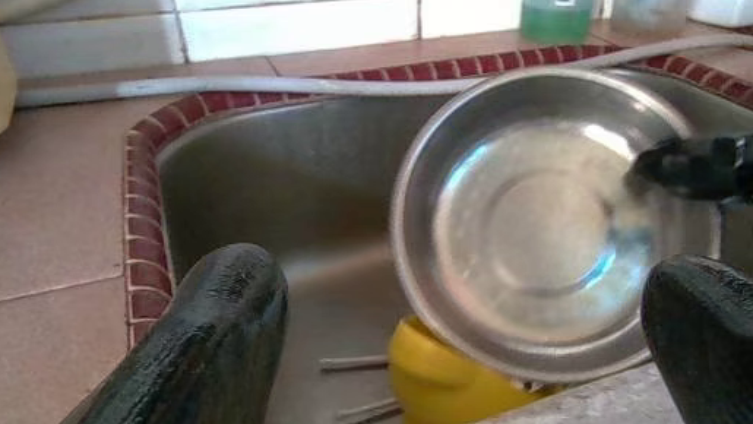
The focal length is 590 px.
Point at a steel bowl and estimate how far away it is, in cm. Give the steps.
Position in the image: (527, 247)
Edges: (462, 350), (638, 88)
Apparent span = sqrt((638 - 462)**2 + (350 - 88)**2) = 316 px
Physical span ~ 15.3 cm
Distance = focal length * physical span / apparent span = 590 * 15.3 / 316 = 28.6 cm
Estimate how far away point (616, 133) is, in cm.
28.9
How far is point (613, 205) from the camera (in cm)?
29.9
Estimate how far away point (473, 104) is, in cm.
29.2
